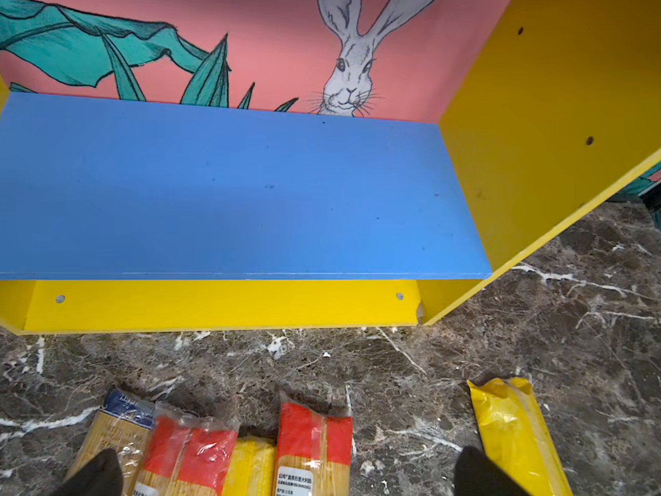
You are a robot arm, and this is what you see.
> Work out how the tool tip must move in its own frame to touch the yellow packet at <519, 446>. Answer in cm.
right: 25.9 cm / down: 25.0 cm / forward: 19.6 cm
